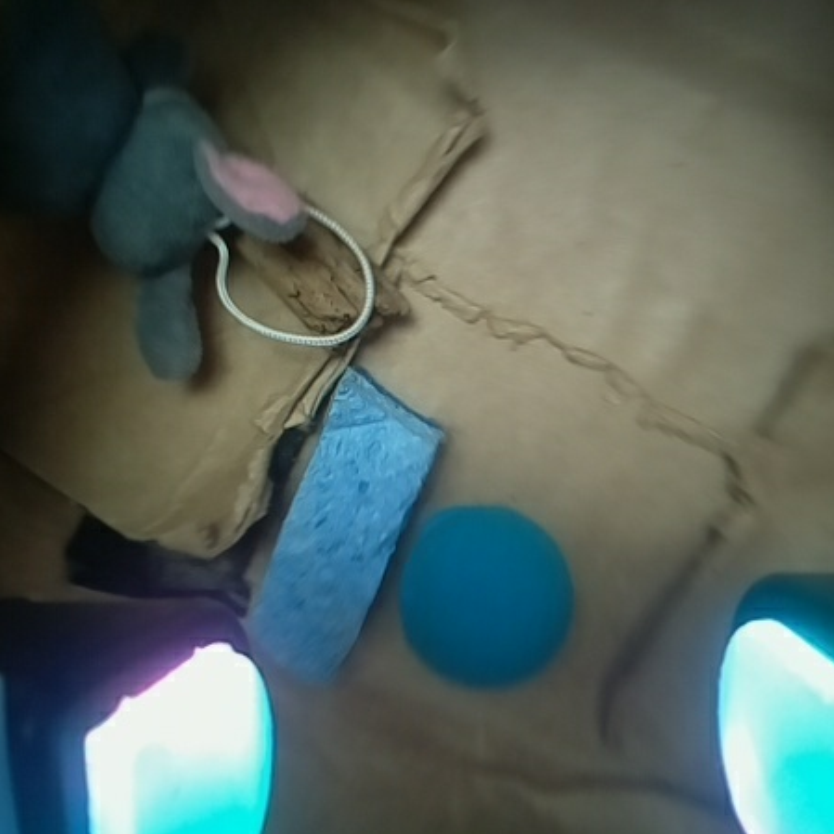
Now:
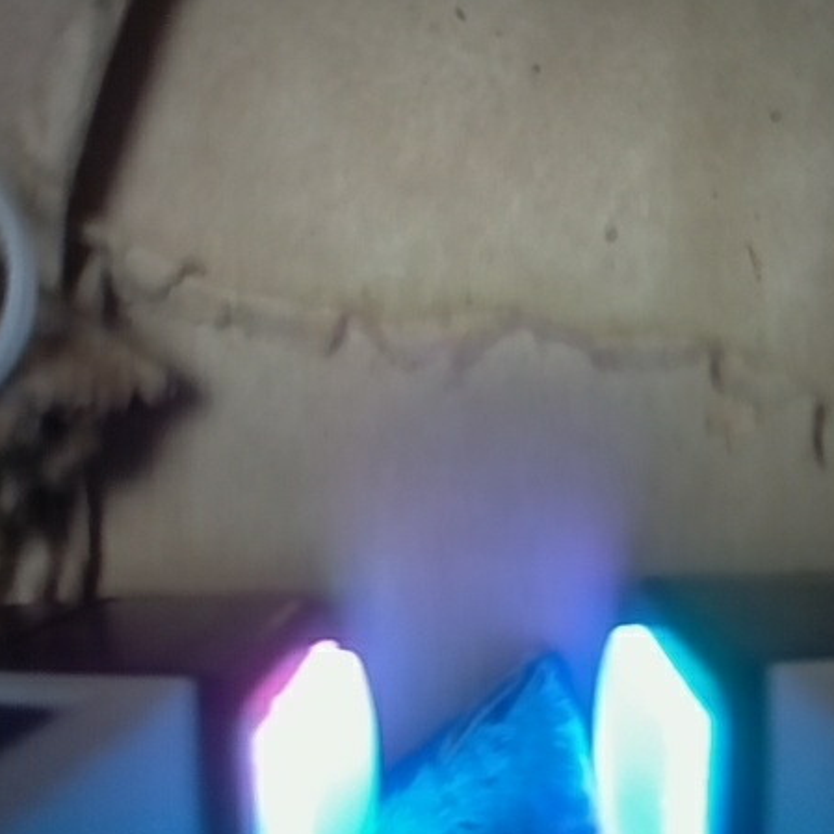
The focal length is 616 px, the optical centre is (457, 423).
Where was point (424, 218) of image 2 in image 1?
[520, 286]
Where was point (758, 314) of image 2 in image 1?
[634, 361]
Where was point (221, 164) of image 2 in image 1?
[455, 244]
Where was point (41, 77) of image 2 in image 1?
[404, 194]
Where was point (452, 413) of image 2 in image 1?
[507, 360]
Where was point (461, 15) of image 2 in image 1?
[558, 217]
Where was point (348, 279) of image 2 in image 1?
[486, 300]
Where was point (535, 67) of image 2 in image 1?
[579, 244]
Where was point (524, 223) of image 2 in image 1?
[556, 300]
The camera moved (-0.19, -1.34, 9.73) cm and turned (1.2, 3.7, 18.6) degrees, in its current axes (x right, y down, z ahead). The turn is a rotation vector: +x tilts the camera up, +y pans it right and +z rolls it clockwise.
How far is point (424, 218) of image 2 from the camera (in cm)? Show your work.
In image 1: (520, 286)
Lens distortion: small
Corrected for the turn = (520, 286) rotated by (-1.2, -3.7, -18.6) degrees = (436, 293)
Parallax in y = 293 - 218 = 75 px
Pixels from centre = 293 - 423 = -130 px
Depth = (focal length * move down - pixels from centre * move ahead) / parallax = (616 * (-1.34) - (-130) * 9.73) / 75 = (-825.44 - (-1264.9)) / 75 = 439.46 / 75 = 5.9 cm
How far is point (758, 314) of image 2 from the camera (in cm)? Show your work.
In image 1: (634, 361)
Lens distortion: small
Corrected for the turn = (634, 361) rotated by (-1.2, -3.7, -18.6) degrees = (566, 329)
Parallax in x = 566 - 758 = -192 px
Pixels from centre = 566 - 457 = 109 px
Depth = (focal length * move right - pixels from centre * move ahead) / parallax = (616 * (-0.19) - 109 * 9.73) / (-192) = (-117.04 - 1060.57) / (-192) = -1177.61 / (-192) = 6.1 cm
